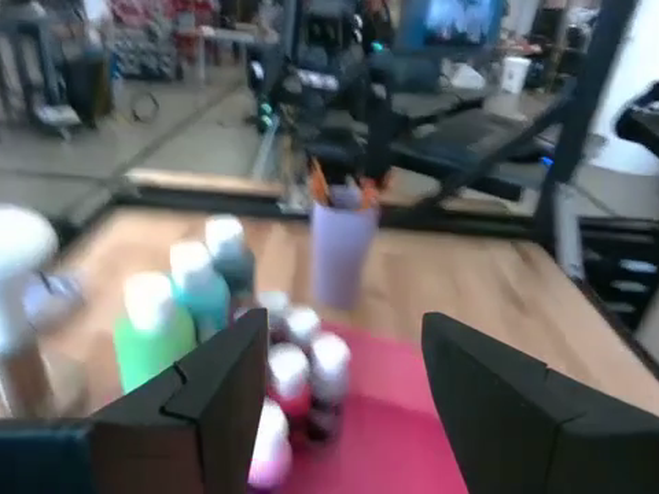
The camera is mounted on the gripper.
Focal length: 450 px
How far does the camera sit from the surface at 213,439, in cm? Approximately 6.4 cm.
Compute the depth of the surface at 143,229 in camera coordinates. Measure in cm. Maybe 68.5 cm.
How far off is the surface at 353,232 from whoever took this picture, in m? The camera is 0.499 m from the surface at 353,232.
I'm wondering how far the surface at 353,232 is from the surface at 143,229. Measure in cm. That's roughly 37.0 cm.
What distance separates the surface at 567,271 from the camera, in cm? The camera is 68.3 cm from the surface at 567,271.
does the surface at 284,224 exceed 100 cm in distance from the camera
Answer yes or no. No
